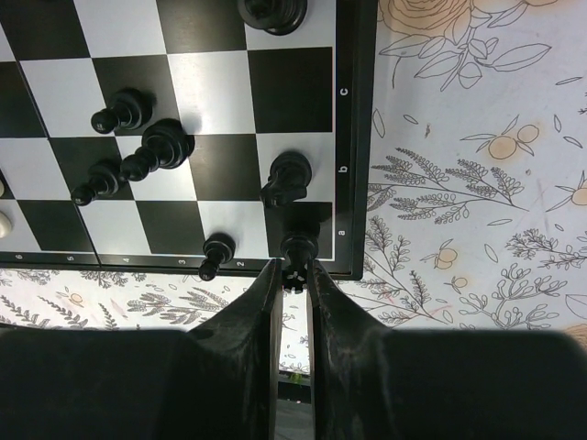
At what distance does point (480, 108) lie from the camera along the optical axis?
150mm

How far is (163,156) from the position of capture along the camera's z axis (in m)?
0.14

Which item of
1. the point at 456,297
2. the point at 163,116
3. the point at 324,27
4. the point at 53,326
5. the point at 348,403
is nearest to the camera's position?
the point at 348,403

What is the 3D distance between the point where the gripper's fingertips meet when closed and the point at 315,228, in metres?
0.03

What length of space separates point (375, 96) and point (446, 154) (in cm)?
4.2

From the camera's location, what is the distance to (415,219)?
0.18 metres

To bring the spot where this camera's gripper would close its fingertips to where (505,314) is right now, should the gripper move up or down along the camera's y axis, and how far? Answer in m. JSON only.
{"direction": "down", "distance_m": 0.033}

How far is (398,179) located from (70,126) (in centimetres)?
15.0

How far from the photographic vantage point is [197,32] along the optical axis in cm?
13.2

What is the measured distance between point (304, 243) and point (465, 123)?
87 millimetres

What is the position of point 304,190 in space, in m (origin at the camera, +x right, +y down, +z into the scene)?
(0.003, -0.013, 0.135)

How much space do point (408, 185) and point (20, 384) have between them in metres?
0.16

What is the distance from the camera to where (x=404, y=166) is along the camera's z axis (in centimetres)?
16.7

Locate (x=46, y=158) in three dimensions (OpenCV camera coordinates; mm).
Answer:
(-117, -31, 166)

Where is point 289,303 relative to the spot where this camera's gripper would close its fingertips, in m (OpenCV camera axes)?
(-0.003, 0.029, 0.069)

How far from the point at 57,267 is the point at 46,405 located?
0.677 feet

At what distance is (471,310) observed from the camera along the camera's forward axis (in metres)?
0.21

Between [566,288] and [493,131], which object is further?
[566,288]

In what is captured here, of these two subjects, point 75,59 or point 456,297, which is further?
point 456,297

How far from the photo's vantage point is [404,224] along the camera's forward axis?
18.2 centimetres

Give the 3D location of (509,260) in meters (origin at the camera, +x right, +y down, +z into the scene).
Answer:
(0.111, 0.019, 0.186)

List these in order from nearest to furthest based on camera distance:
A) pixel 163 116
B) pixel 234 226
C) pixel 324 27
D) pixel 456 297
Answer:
1. pixel 324 27
2. pixel 163 116
3. pixel 234 226
4. pixel 456 297

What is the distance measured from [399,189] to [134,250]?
0.14m

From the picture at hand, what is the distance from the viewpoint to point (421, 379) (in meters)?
0.03

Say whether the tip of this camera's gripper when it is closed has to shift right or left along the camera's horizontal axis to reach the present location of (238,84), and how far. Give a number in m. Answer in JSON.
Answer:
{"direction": "left", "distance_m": 0.021}

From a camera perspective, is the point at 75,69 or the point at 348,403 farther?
the point at 75,69

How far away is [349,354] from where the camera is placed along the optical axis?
42 mm
